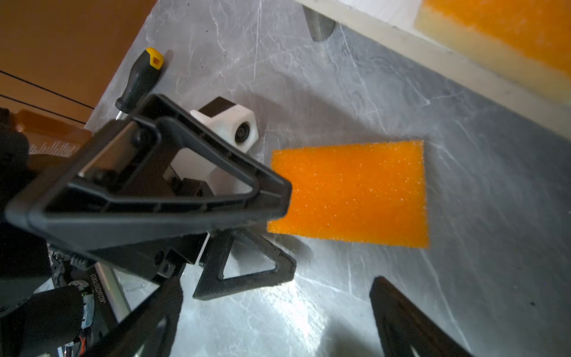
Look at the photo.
The gripper needs to line up with the orange-topped sponge at (359, 186); what side-to-side move does that take? Report lengths in centimetres.
Answer:
Right by 6.1 centimeters.
What's the forward offset of the orange-topped sponge at (359, 186) from the fingertips along the tool axis? Report lengths in centimetres.
Answer:
6.3 centimeters.
